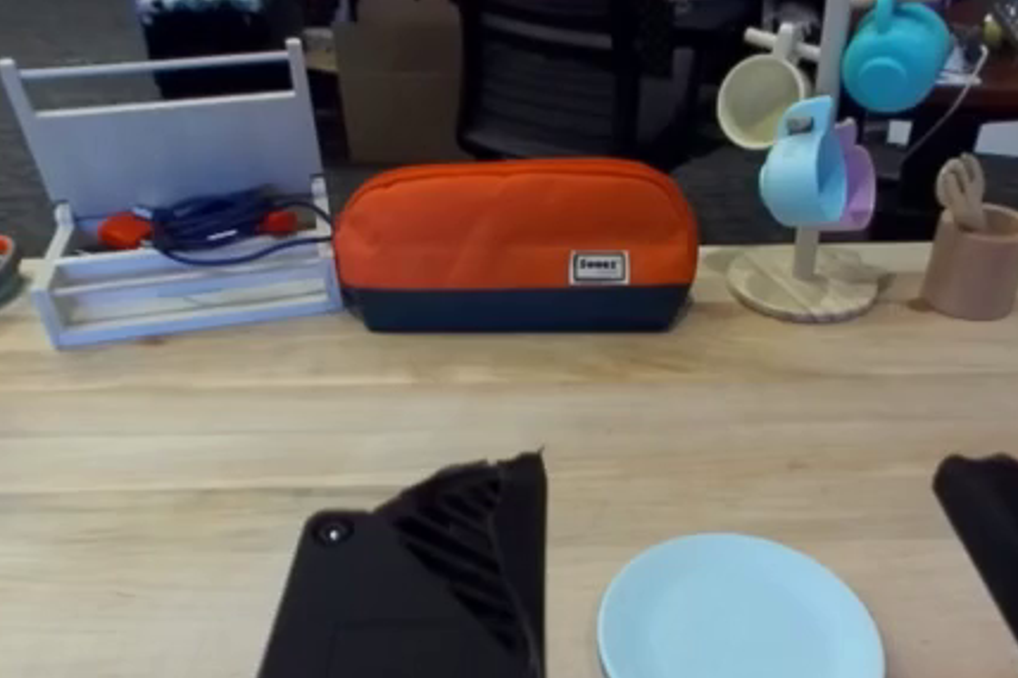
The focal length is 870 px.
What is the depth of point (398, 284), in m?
0.543
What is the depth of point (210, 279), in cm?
59.3
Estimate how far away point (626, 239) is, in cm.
53.8
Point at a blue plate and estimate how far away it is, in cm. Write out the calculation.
Position in the image: (736, 631)
Edge pixels: (600, 624), (874, 624)
Size in pixels = 874 − 600 = 274 px
Physical size ≈ 11.3 cm
Depth = focal length × physical size ÷ size in pixels = 870 × 11.3 ÷ 274 = 35.9 cm
